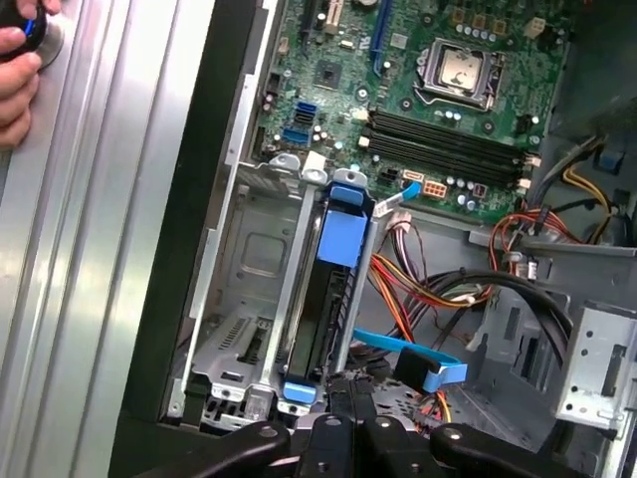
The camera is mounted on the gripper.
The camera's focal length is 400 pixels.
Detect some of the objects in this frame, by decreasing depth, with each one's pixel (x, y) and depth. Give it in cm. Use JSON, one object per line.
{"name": "green motherboard", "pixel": [454, 99], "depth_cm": 34.5}
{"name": "multicolored wire bundle", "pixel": [408, 291], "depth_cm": 29.4}

